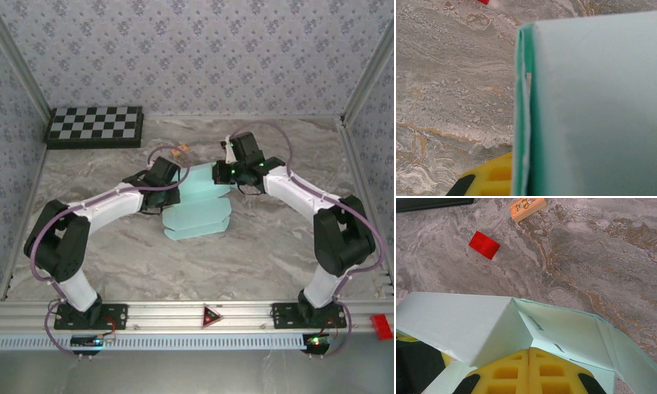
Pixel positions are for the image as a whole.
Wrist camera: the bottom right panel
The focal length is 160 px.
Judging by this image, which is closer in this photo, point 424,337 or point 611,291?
point 424,337

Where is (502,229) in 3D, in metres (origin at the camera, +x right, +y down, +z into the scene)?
(-0.044, -0.123, 0.292)

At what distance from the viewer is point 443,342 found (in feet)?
0.264

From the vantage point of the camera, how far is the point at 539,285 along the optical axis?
0.788 feet

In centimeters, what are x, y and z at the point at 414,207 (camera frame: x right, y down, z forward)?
(-31.0, -24.4, 43.5)

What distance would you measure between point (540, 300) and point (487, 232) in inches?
6.98

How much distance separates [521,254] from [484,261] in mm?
80

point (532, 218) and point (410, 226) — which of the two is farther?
point (410, 226)

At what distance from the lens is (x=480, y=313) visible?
0.278ft

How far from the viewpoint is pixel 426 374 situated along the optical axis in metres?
0.166

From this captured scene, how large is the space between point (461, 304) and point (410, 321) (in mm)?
47

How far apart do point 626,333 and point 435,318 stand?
0.633 feet

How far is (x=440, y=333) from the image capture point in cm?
8.8

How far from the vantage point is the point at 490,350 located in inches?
2.88

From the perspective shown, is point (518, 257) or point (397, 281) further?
point (397, 281)

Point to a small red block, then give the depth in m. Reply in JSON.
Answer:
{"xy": [484, 245], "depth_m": 0.281}

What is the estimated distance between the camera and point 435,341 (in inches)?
3.33

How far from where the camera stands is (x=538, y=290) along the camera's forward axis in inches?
9.42

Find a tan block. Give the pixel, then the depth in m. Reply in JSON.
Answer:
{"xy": [528, 207], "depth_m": 0.256}
